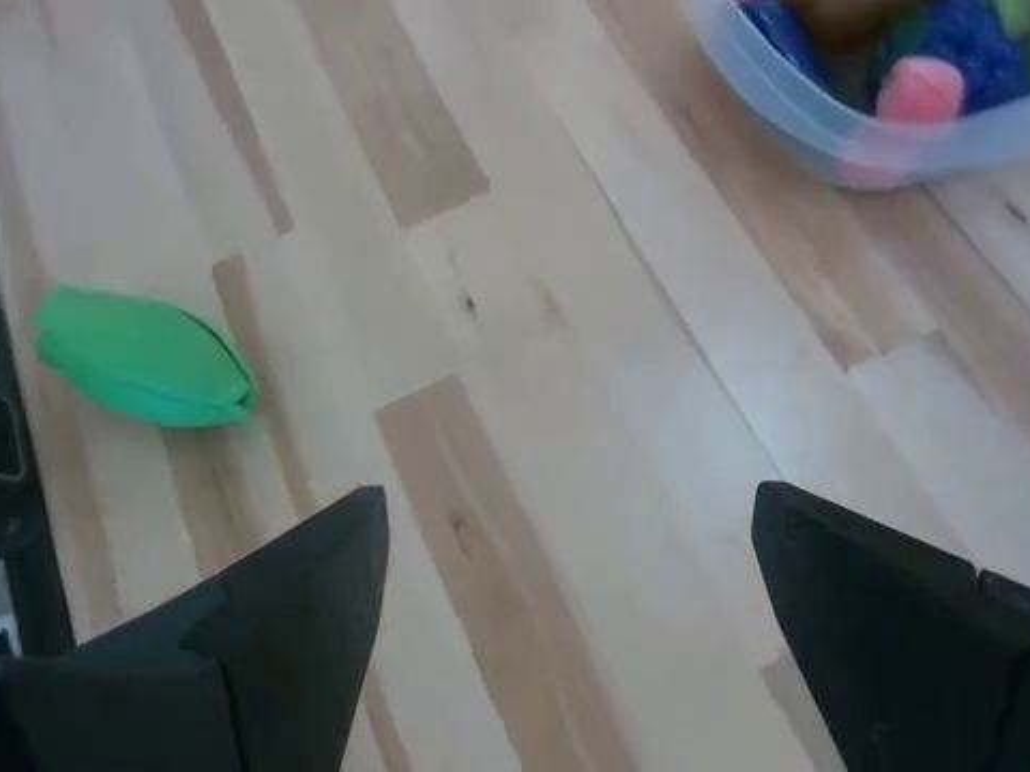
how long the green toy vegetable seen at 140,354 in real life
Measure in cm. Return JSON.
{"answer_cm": 8.8}
